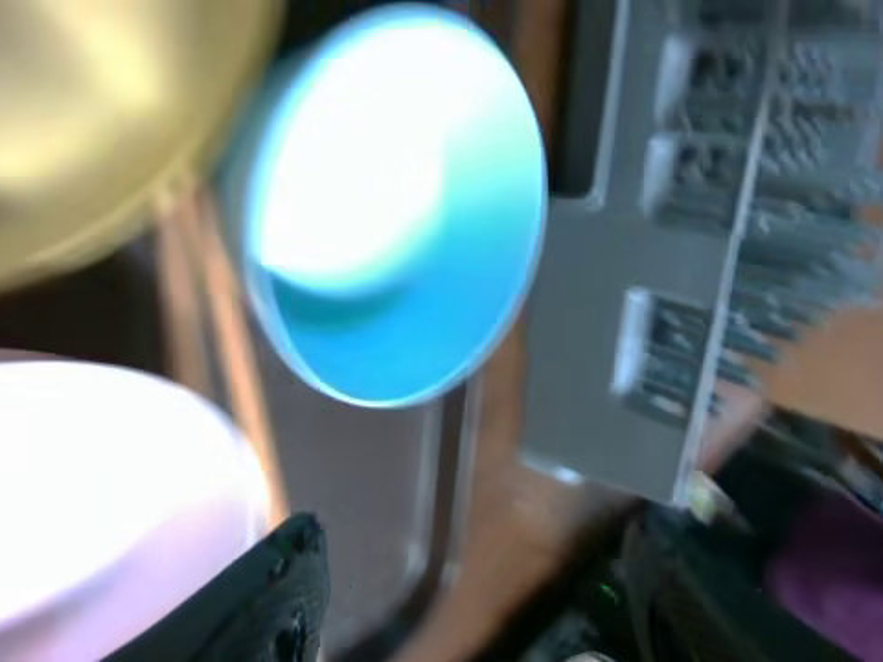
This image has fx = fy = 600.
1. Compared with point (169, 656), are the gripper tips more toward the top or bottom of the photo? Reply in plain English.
The gripper tips are nearer the top of the photo than point (169, 656).
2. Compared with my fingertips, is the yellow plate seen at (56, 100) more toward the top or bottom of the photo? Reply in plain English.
The yellow plate seen at (56, 100) is closer to the top edge than the fingertips.
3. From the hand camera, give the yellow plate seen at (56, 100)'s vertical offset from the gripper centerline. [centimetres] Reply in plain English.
Shift 5.9 cm up to line up.
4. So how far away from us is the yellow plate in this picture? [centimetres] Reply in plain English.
Estimated at 14.5 cm.
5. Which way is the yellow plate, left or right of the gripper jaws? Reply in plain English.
Left, no doubt.
